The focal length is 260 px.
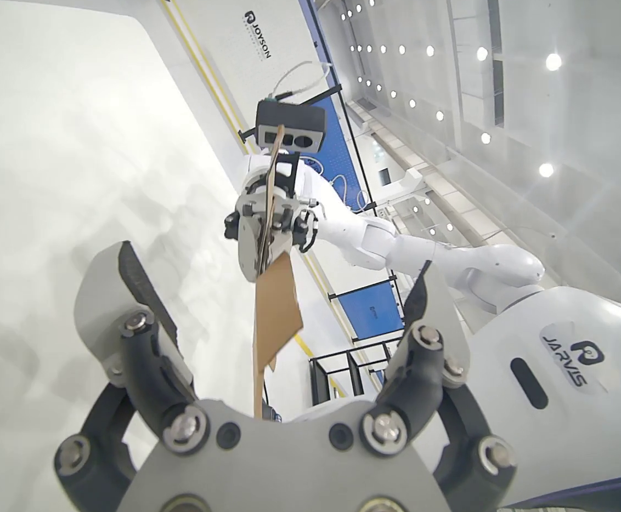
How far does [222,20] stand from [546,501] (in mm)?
3318

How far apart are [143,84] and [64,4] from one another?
4.457ft

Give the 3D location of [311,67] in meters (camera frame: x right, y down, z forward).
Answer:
(0.013, -1.847, 2.499)

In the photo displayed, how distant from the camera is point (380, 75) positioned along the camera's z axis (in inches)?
253.84

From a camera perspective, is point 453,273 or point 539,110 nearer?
point 453,273

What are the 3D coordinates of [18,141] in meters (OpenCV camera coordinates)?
(-0.248, -0.098, 0.185)

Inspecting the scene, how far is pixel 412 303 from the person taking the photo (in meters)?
0.11

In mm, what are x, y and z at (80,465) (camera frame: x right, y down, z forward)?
(-53, 49, 53)

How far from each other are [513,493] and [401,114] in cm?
737.2

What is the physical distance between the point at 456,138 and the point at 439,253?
5.79m

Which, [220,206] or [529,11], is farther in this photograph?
[529,11]

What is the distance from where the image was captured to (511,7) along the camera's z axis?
10.651 ft

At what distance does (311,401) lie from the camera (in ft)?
7.69

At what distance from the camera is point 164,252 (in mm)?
331

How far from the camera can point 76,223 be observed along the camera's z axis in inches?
8.75

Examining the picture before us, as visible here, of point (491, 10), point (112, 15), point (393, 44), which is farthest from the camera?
point (393, 44)

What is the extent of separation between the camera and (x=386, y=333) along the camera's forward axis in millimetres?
4296

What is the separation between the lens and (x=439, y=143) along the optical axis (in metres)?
5.70

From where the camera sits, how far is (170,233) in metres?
0.36

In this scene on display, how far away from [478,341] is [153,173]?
22.84 inches

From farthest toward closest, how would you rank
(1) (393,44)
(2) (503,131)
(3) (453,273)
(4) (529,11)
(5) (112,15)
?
(1) (393,44) → (2) (503,131) → (4) (529,11) → (3) (453,273) → (5) (112,15)

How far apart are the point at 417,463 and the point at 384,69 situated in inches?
303.46

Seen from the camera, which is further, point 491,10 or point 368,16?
point 368,16
